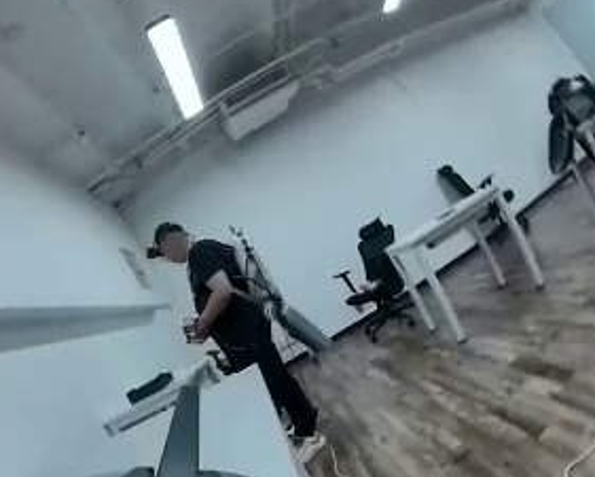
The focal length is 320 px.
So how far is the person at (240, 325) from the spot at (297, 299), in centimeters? Estimated: 232.2 centimeters.
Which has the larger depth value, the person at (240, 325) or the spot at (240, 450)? My answer is the person at (240, 325).
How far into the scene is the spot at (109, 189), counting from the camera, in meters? Somewhere near 3.464 meters.
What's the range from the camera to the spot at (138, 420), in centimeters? Roughly 137.8 centimeters from the viewpoint.
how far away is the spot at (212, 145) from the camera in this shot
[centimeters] Around 417.8 centimeters.
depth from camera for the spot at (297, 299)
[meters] Close to 3.849 meters.
